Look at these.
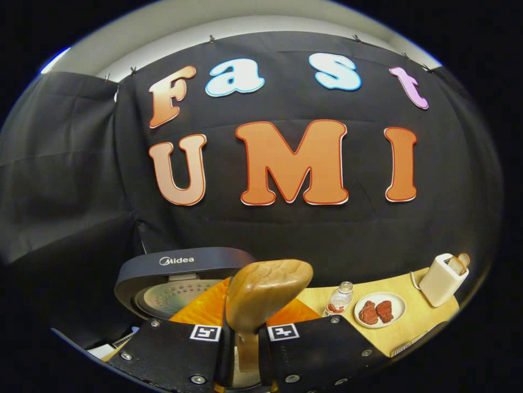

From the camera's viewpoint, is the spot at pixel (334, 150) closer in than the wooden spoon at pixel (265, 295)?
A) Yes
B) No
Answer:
B)
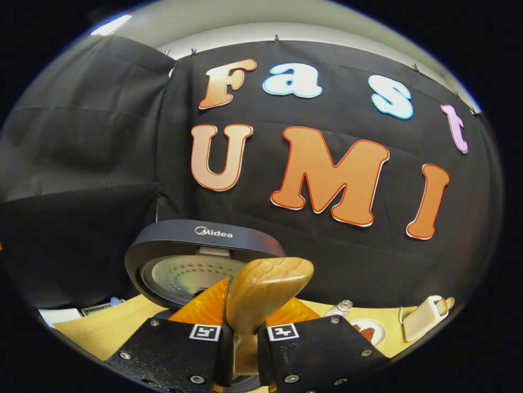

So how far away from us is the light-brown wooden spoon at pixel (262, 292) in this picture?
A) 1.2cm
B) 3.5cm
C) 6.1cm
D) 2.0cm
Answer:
C)
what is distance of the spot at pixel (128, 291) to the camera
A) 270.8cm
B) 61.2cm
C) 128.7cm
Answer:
B)
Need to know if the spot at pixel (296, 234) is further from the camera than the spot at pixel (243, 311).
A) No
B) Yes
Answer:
B)
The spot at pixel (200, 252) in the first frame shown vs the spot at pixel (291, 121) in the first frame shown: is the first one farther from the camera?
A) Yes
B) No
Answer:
B)
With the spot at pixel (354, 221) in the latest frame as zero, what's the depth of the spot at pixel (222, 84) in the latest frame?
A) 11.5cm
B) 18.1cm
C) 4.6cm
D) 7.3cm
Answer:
A)
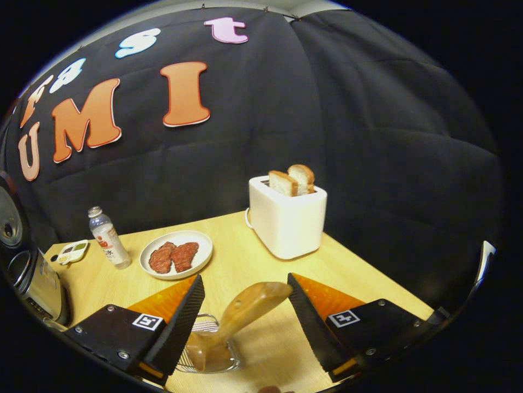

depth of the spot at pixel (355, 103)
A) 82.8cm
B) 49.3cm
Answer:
B)
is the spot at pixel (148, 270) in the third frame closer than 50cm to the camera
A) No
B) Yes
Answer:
B)
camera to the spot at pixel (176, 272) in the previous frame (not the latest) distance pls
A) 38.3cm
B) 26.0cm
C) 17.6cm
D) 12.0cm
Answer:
C)
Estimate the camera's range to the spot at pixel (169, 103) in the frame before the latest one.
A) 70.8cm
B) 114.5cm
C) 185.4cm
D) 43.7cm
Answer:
A)
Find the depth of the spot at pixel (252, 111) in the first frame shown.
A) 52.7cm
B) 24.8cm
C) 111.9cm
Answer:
A)
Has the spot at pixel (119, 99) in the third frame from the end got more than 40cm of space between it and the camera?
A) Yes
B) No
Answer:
A)
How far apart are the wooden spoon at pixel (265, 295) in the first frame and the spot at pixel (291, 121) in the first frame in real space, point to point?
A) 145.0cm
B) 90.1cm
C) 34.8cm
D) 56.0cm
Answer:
D)
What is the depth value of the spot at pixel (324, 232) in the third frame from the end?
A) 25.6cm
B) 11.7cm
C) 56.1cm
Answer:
C)
